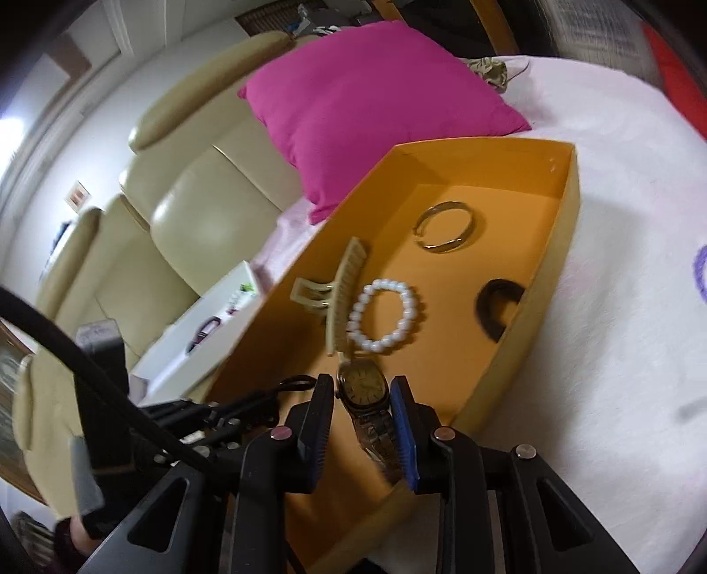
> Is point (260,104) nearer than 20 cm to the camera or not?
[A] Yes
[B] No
B
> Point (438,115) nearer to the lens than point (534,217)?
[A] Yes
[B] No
B
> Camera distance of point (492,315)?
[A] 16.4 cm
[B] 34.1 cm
A
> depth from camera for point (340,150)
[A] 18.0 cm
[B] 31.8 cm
B
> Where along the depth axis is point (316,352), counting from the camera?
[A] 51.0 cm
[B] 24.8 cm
B
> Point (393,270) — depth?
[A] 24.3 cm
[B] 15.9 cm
A
